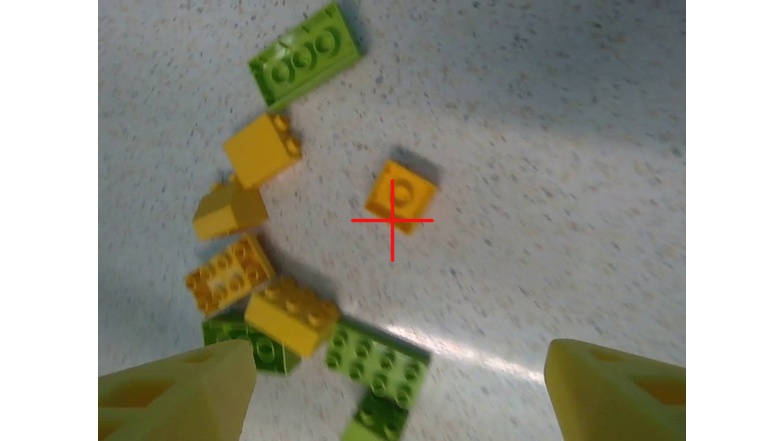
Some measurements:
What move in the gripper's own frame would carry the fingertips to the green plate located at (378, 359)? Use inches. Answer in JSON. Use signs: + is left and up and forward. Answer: {"left_in": 0.4, "up_in": -3.8, "forward_in": 3.5}
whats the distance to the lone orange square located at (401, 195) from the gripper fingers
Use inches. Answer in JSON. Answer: {"answer_in": 4.6}
